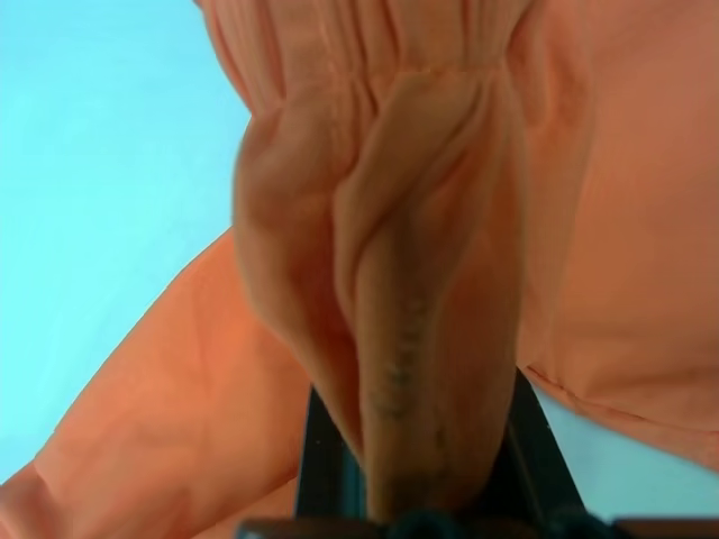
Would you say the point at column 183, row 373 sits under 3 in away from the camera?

No

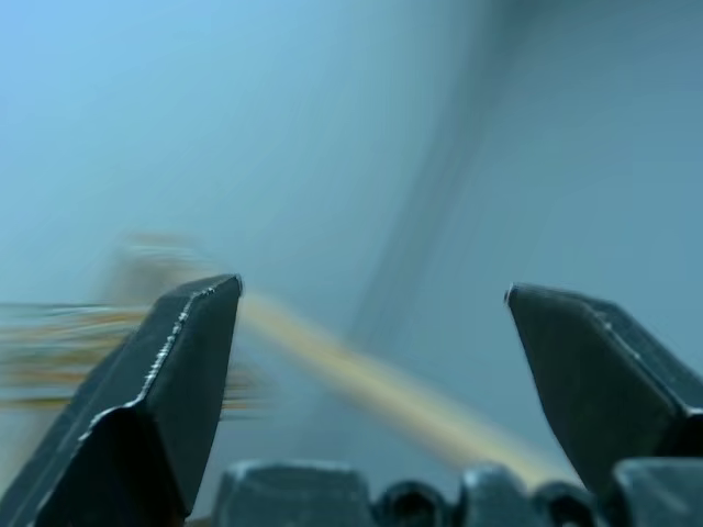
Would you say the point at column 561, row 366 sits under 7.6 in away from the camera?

Yes

